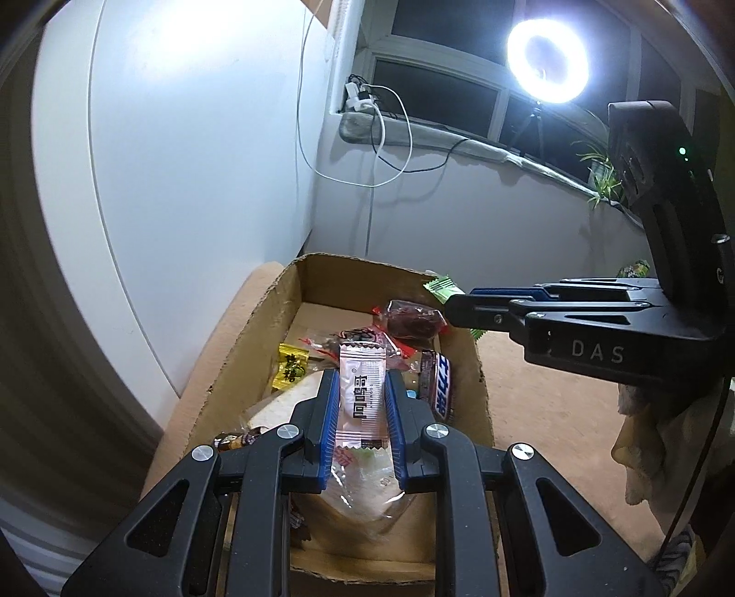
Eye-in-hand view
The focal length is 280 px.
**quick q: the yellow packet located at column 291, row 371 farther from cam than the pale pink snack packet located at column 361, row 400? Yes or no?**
Yes

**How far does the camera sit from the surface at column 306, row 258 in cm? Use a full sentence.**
Looking through the camera, the surface at column 306, row 258 is about 27.5 centimetres away.

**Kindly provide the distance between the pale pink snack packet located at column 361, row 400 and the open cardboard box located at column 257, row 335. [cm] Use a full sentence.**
distance from the pale pink snack packet located at column 361, row 400 to the open cardboard box located at column 257, row 335 is roughly 11.8 centimetres

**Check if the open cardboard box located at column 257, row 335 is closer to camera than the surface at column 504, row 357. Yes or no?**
Yes

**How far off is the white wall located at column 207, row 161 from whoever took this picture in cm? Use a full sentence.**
The white wall located at column 207, row 161 is at a depth of 19.3 centimetres.

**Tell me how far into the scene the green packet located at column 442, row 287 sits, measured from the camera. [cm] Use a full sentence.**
From where the picture was taken, the green packet located at column 442, row 287 is about 17.2 centimetres away.

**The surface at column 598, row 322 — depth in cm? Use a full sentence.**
The camera sees the surface at column 598, row 322 at a depth of 6.5 centimetres.

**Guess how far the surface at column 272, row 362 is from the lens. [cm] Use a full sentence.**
The surface at column 272, row 362 is at a depth of 22.8 centimetres.

